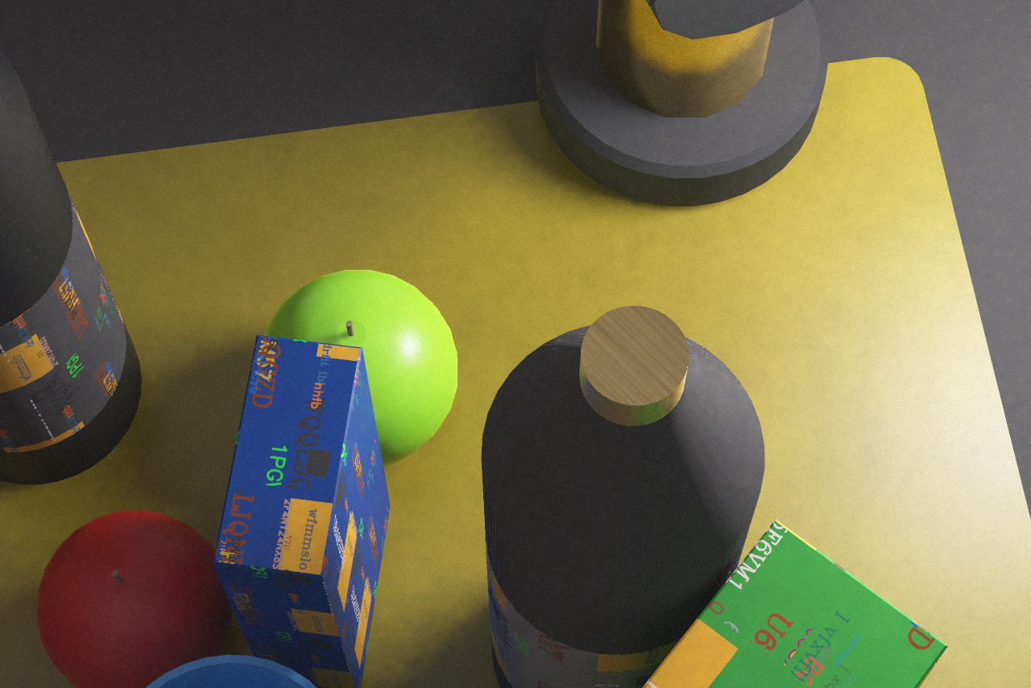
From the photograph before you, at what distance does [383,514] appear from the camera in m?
0.887

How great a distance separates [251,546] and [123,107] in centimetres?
32.8

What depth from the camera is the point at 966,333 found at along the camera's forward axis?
0.942 metres

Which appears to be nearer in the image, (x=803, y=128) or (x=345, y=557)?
(x=345, y=557)

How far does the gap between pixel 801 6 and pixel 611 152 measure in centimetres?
11.2

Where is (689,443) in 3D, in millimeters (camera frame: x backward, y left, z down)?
(-630, -50, 29)

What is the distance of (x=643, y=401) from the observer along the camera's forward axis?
1.958 feet

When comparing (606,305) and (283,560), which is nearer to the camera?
(283,560)

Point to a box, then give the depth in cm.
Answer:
(305, 511), 73.0 cm

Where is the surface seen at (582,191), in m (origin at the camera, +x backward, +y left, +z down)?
(-0.970, -0.030, -0.068)

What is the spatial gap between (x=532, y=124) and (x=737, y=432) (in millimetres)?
355

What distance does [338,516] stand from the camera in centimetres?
74.5

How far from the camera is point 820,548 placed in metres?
0.905

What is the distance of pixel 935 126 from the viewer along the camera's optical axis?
98.2 centimetres

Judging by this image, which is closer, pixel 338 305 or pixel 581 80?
pixel 338 305

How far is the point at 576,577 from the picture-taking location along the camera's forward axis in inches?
25.90

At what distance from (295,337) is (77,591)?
0.428ft

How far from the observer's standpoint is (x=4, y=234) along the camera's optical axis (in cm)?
73.0
